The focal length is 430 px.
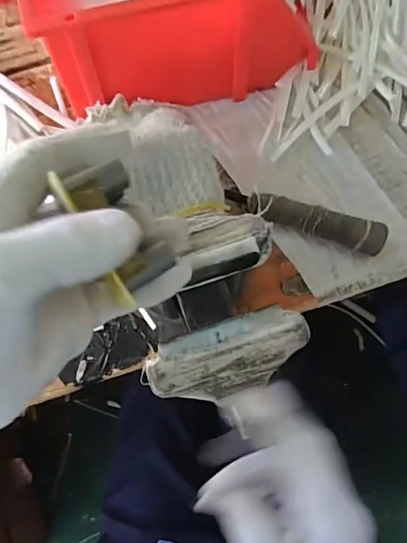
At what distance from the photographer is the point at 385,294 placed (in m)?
1.15

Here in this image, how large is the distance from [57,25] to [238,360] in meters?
0.29

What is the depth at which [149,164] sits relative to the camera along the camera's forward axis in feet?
1.09

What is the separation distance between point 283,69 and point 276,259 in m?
0.18

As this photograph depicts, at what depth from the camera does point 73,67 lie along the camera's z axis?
40.9cm

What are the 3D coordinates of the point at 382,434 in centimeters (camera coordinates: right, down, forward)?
(49.3, 45.2, 109.0)

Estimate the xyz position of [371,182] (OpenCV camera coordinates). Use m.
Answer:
(0.168, -0.079, 0.455)

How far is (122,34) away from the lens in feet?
1.34

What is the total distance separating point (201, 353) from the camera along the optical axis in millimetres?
266

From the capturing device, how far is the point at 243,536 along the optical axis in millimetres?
225

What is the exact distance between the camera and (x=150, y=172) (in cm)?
33.1

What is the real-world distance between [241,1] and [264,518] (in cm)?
39.4

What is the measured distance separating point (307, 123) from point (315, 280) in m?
0.16

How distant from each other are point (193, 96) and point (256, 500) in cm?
39.9

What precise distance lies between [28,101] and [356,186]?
1.103 feet

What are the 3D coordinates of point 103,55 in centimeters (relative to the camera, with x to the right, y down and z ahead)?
(-8.3, -17.0, 42.0)

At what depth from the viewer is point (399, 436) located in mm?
1087

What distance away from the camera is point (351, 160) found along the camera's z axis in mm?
466
